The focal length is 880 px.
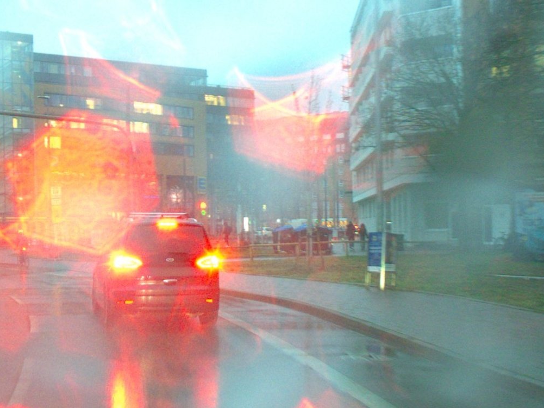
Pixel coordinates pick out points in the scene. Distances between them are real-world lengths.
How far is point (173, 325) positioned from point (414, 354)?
3657mm

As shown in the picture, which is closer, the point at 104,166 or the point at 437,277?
the point at 437,277

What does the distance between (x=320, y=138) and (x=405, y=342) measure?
16171 mm

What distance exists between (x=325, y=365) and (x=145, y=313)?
3.65 m

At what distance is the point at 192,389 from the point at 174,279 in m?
1.60

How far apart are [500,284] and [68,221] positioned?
31239 millimetres

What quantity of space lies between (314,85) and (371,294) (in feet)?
33.9

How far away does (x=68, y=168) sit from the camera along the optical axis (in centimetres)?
4676

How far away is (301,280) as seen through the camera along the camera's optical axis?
24937 mm

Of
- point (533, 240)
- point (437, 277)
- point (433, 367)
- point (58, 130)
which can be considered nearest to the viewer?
point (433, 367)

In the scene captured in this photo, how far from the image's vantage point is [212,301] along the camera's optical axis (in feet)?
43.6

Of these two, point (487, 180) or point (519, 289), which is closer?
point (519, 289)

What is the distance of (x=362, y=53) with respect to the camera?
248 feet

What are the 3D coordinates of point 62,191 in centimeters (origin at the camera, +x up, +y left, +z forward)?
(64, 1123, 4660)

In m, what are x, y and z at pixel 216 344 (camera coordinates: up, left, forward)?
(-2.02, 0.84, 13.16)

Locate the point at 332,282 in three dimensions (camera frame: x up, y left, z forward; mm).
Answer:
(-1975, -1579, 23102)

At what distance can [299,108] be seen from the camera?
28.1 metres

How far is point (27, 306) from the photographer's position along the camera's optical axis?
1812 inches

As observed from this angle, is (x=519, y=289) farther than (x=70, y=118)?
No

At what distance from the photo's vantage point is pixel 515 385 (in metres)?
9.33

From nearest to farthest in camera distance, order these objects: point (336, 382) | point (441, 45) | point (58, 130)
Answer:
point (336, 382)
point (441, 45)
point (58, 130)

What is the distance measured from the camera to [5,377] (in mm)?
9277

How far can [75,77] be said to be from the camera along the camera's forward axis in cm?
4657
